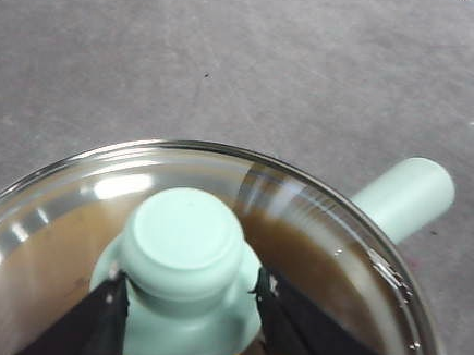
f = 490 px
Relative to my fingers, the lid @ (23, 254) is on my left.
